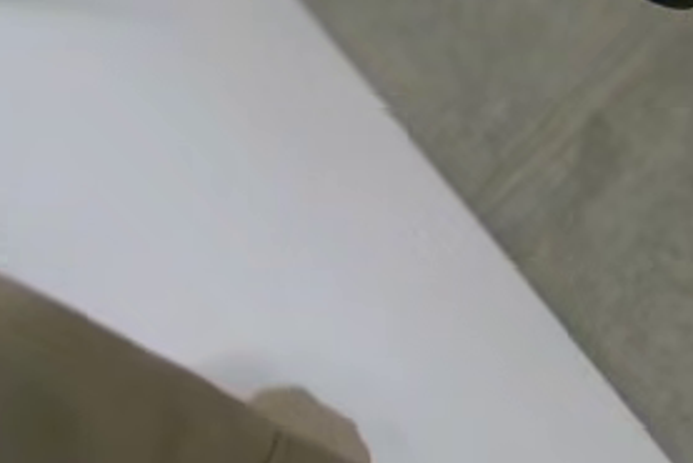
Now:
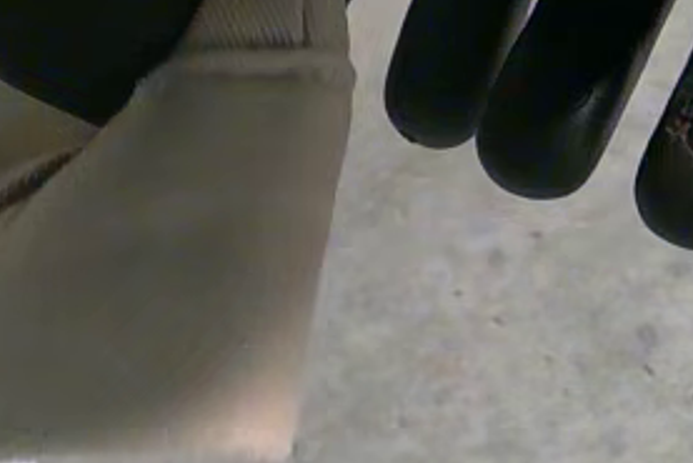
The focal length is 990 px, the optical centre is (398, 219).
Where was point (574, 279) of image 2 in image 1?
out of view
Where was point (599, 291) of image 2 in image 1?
out of view
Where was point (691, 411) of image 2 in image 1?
out of view
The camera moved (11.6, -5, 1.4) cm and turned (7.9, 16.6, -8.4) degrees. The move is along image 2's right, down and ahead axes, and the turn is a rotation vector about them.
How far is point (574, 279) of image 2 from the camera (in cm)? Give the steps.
Same point in image 1: out of view, so can't triangulate
Estimated depth ≈ 62.5 cm
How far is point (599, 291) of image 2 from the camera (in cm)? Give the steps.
Same point in image 1: out of view, so can't triangulate
Estimated depth ≈ 62.1 cm
